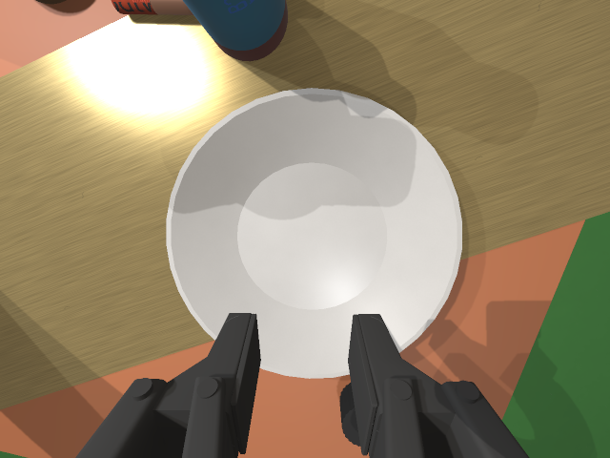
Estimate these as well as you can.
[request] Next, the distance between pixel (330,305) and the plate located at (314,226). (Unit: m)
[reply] 0.057
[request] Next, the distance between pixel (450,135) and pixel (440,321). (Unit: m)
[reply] 0.126
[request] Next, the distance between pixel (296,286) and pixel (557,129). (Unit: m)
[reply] 0.191
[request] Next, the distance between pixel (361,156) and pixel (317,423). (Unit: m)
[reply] 0.203
